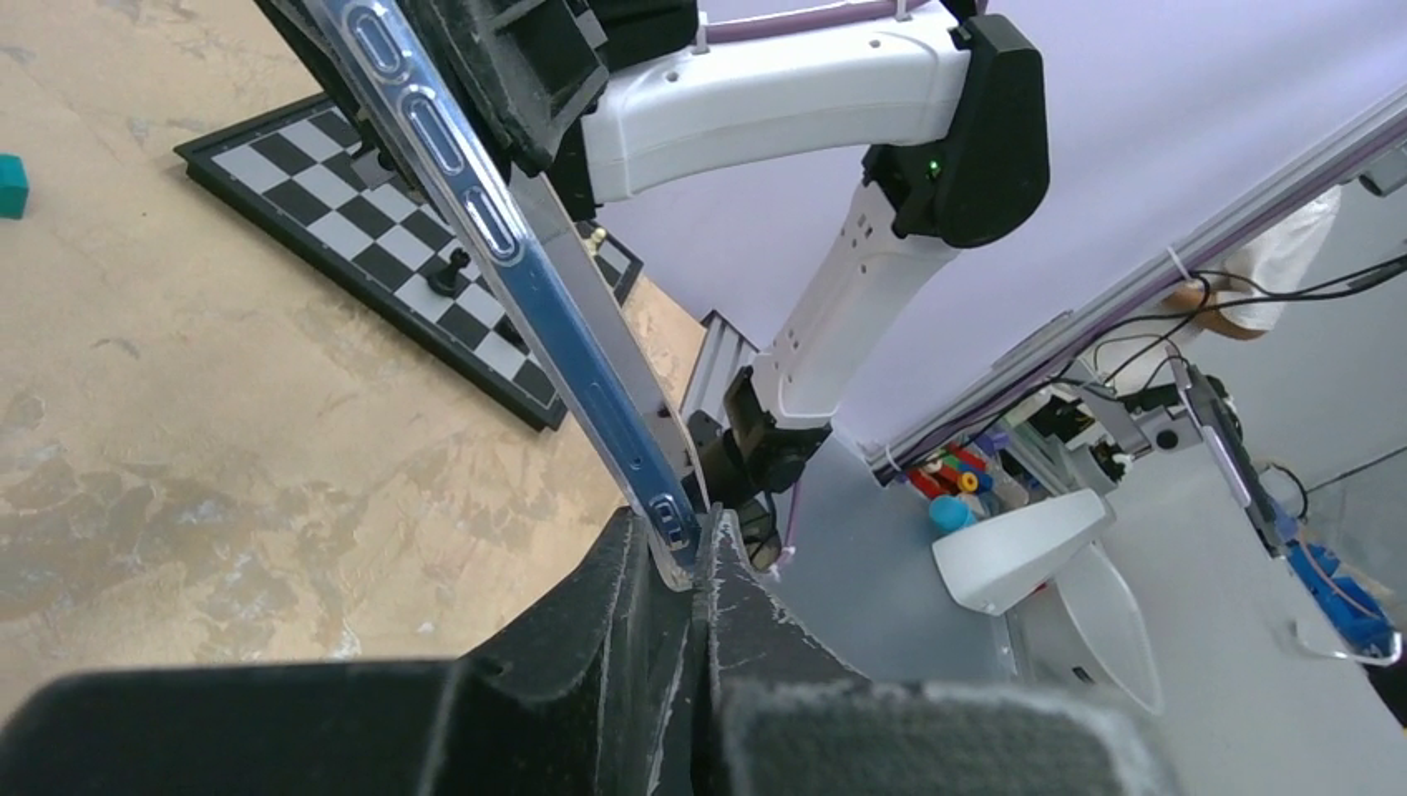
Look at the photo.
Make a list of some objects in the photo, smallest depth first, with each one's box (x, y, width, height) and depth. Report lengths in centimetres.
- black and white chessboard: [176, 96, 466, 334]; 52.3 cm
- black chess piece: [426, 249, 44, 49]; 55.9 cm

